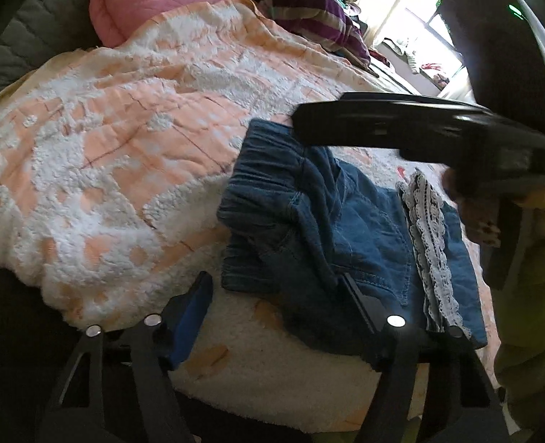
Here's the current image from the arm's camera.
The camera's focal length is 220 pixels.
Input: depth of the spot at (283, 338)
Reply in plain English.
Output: It's about 11.5 cm away.
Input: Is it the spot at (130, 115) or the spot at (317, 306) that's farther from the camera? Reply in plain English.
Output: It's the spot at (130, 115).
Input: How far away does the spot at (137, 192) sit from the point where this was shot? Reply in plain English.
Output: Approximately 12.4 cm.
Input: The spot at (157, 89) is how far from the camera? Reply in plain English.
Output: Depth: 18.7 cm.
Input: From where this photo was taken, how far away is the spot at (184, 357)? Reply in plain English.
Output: About 6.8 cm from the camera.
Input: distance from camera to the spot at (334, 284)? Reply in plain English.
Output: 9.9 cm, roughly.
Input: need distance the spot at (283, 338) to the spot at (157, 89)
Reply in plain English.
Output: Roughly 26.0 cm.
